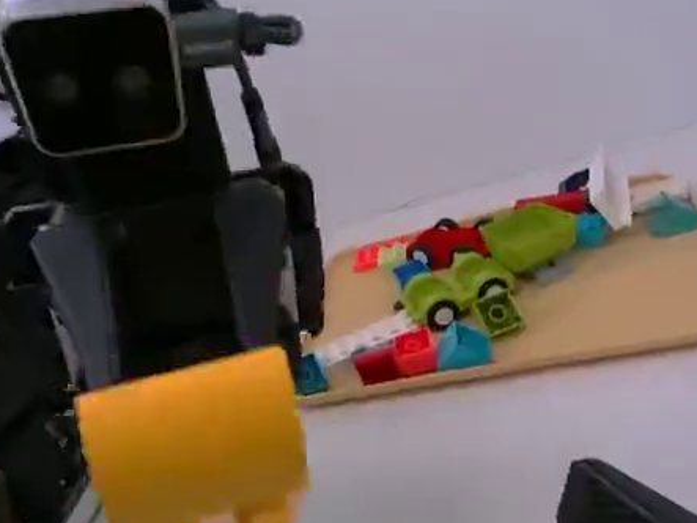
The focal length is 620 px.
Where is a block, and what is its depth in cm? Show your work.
Position in the image: (195, 441)
Endpoints: (98, 495), (305, 442)
Size in the image = √((305 - 98)² + (495 - 442)²) = 214 px
Actual size ≈ 3.3 cm
Distance from the camera = focal length · actual size / size in the image = 620 · 3.3 / 214 = 9.6 cm
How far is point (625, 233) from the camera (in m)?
0.57
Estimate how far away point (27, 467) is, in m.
0.46
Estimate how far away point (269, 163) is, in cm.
21.7
